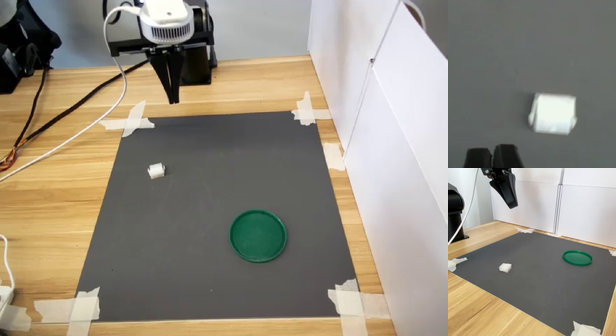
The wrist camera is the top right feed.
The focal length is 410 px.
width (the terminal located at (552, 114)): 2.9 centimeters
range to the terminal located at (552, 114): 26.5 centimeters
